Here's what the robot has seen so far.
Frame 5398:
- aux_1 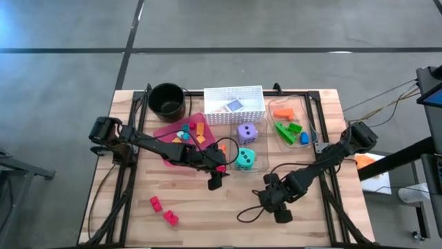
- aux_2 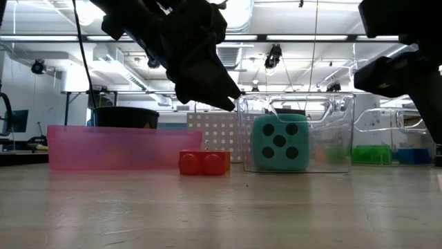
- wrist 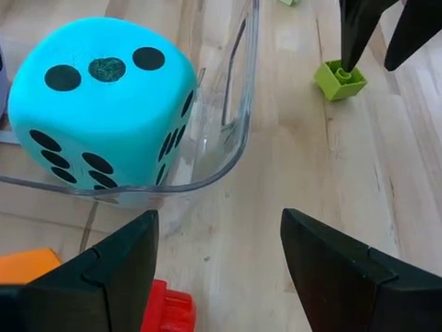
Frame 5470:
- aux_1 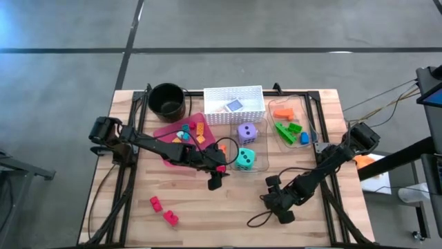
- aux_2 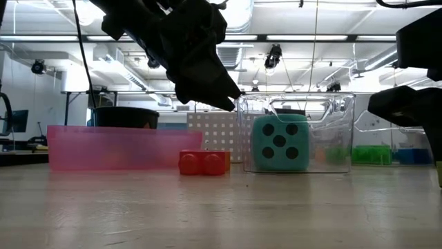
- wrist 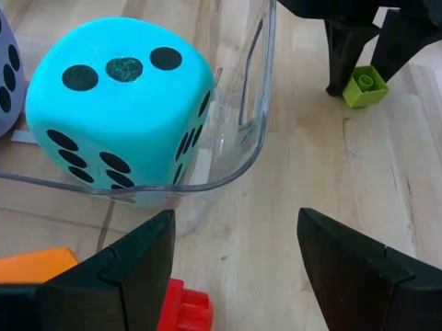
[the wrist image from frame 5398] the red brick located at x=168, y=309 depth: 15.2 cm
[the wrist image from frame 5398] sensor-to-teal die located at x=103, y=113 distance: 13.1 cm
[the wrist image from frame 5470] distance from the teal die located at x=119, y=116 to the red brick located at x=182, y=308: 10.2 cm
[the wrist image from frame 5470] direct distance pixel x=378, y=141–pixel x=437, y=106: 9.4 cm
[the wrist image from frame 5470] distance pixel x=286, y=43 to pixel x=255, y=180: 16.4 cm
